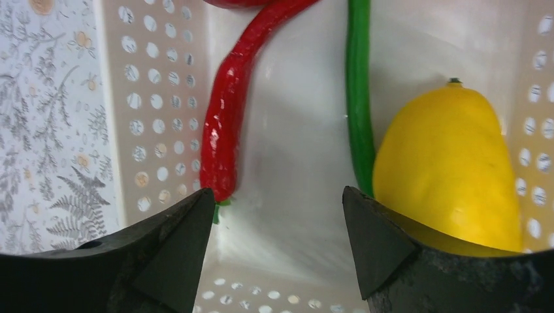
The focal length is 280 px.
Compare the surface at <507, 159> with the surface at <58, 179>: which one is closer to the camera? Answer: the surface at <507, 159>
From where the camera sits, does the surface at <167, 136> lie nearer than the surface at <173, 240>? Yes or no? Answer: no
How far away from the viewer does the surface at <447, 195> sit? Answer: 4.8 inches
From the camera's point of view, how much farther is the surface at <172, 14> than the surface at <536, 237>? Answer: 2.2 inches
